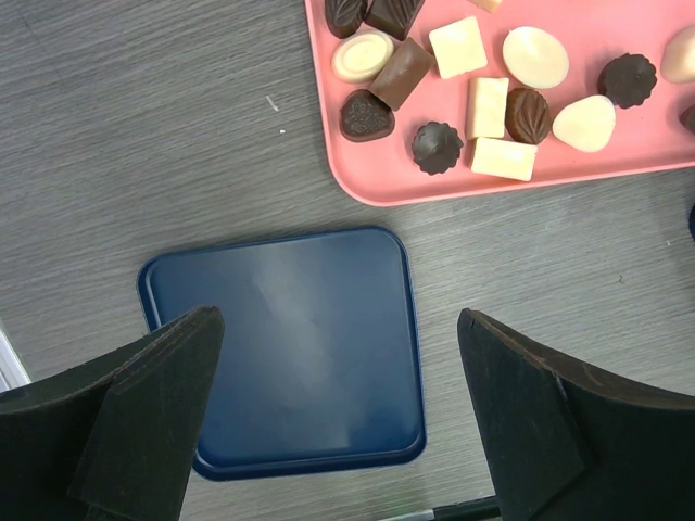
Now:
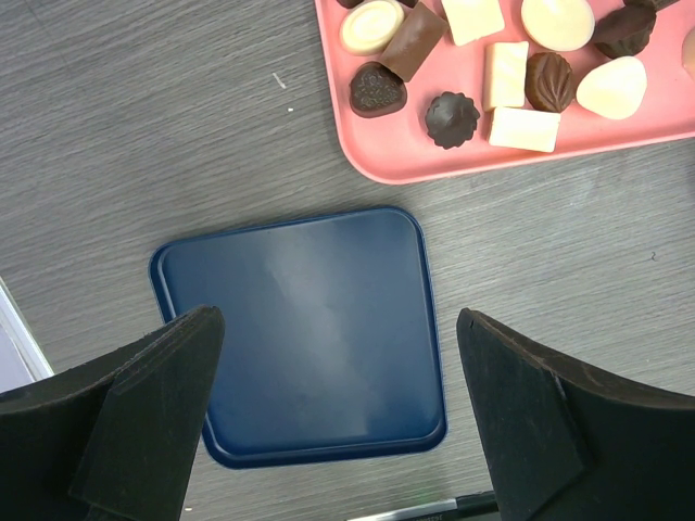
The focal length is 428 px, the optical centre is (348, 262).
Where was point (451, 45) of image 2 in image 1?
[437, 78]
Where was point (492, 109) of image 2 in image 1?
[474, 138]
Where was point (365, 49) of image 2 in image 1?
[356, 77]
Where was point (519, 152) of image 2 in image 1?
[499, 180]
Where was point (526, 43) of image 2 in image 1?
[506, 80]
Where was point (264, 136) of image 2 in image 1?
[256, 155]
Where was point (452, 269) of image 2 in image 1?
[434, 288]
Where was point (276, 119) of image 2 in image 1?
[268, 140]
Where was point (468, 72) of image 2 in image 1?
[453, 103]
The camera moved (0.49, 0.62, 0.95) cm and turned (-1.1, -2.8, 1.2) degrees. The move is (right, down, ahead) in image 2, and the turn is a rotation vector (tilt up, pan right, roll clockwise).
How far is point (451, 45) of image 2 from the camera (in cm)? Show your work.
In image 1: (437, 78)
Lens distortion: small
Corrected for the turn = (437, 78) rotated by (1.1, 2.8, -1.2) degrees = (456, 64)
Shift in y = 64 − 45 = 19 px
Pixels from centre = 64 − 262 = -198 px
Depth = (focal length × move down − pixels from centre × move ahead) / shift = (428 × 0.62 − (-198) × 0.95) / 19 = (265.36 − (-188.1)) / 19 = 453.46 / 19 = 23.9 cm
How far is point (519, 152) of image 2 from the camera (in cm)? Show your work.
In image 1: (499, 180)
Lens distortion: small
Corrected for the turn = (499, 180) rotated by (1.1, 2.8, -1.2) degrees = (522, 166)
Shift in y = 166 − 152 = 14 px
Pixels from centre = 166 − 262 = -96 px
Depth = (focal length × move down − pixels from centre × move ahead) / shift = (428 × 0.62 − (-96) × 0.95) / 14 = (265.36 − (-91.2)) / 14 = 356.56 / 14 = 25.5 cm
